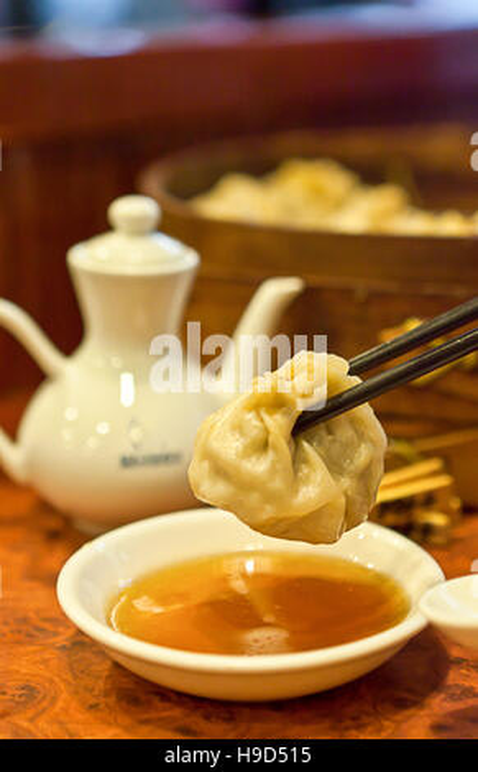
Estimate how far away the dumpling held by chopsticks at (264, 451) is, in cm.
41.6
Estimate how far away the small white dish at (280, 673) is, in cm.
43.2
